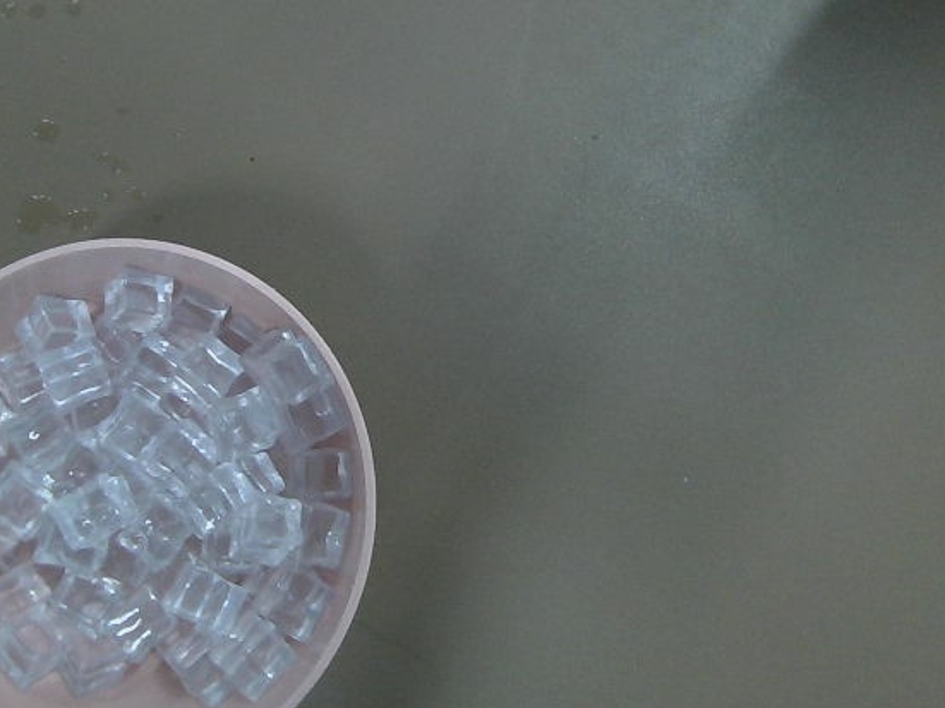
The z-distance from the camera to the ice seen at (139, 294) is thirty-three centimetres.
